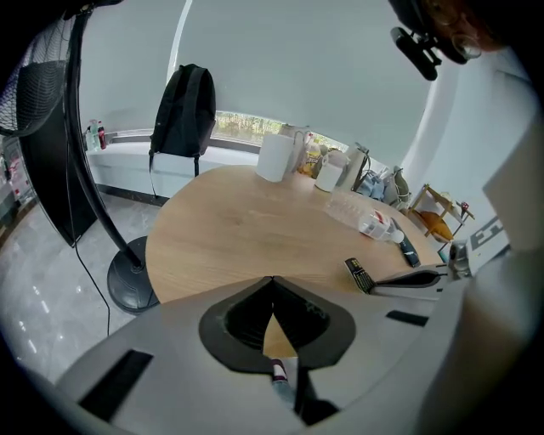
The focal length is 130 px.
Operator: i need the depth for the spot at pixel <331, 127>
(A) 62.5 centimetres
(B) 120.2 centimetres
Robot: (A) 62.5 centimetres
Operator: camera to the spot at pixel <222, 218> distance pls
(A) 45.4 centimetres
(B) 4.3 centimetres
(C) 20.8 centimetres
(D) 9.5 centimetres
Robot: (C) 20.8 centimetres
Operator: If I drew a straight line from the spot at pixel <212, 123> to the spot at pixel <281, 230>, how long would it be?
(A) 32.1 centimetres
(B) 66.2 centimetres
(C) 136.8 centimetres
Robot: (B) 66.2 centimetres
Operator: how about the spot at pixel <212, 123>, is it farther than 40 centimetres from the camera
(A) No
(B) Yes
Robot: (B) Yes
Operator: Which lies at the greater depth: the spot at pixel <280, 251> or the spot at pixel <340, 128>?
(A) the spot at pixel <340, 128>
(B) the spot at pixel <280, 251>
Robot: (A) the spot at pixel <340, 128>
Operator: Between the spot at pixel <281, 230> and the spot at pixel <182, 178>, how much farther out is the latter?
(A) 39.8 centimetres
(B) 10.1 centimetres
(C) 20.1 centimetres
(D) 5.1 centimetres
Robot: (A) 39.8 centimetres
